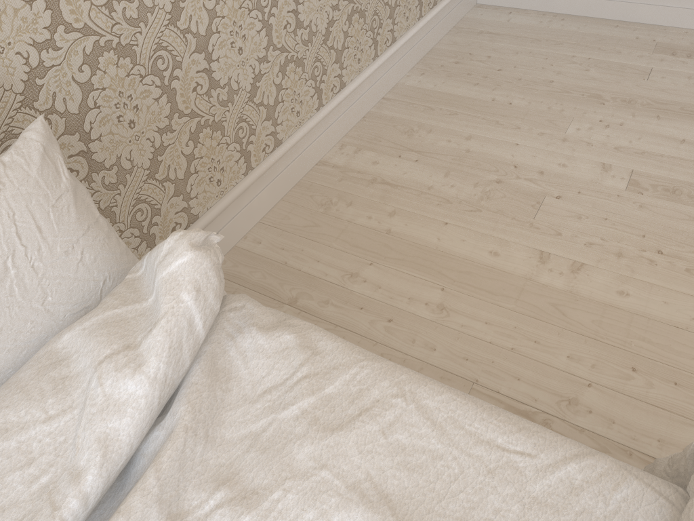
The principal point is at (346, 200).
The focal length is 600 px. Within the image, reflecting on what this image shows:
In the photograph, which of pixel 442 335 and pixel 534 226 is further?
pixel 534 226

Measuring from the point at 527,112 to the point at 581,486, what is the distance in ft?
5.31

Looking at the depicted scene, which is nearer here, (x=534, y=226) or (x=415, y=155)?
(x=534, y=226)

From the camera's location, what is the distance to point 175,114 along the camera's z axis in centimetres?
137

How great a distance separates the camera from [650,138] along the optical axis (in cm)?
189

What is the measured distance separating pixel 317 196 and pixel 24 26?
96 cm

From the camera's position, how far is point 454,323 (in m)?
1.40

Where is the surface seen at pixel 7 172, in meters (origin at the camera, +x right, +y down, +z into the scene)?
(-0.44, -0.04, 0.78)

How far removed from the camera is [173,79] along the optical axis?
52.7 inches

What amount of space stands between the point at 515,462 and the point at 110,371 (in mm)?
458

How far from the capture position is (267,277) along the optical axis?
157 cm

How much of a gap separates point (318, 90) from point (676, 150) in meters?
1.12

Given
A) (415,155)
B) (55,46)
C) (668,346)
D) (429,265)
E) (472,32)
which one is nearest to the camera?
(55,46)

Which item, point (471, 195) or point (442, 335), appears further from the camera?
point (471, 195)

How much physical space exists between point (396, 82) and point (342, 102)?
0.39m

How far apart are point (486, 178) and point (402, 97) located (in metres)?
0.57

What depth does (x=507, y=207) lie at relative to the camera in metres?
1.70

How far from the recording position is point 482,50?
8.09ft

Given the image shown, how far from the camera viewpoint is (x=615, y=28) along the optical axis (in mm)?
2513

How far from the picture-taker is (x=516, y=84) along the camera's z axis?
223cm

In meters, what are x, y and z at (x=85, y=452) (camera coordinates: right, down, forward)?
(-0.27, 0.26, 0.63)

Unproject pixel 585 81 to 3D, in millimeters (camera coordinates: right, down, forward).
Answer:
(875, -435, 2196)

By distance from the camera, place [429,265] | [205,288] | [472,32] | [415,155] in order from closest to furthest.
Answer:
[205,288] → [429,265] → [415,155] → [472,32]
